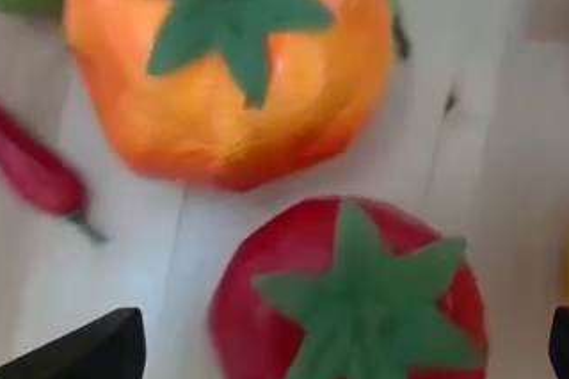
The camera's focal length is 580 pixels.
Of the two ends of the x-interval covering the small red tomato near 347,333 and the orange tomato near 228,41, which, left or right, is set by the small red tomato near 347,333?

right

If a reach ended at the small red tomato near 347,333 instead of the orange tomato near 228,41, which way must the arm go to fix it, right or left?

left

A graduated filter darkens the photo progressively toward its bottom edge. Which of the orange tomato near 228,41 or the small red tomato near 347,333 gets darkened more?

the small red tomato

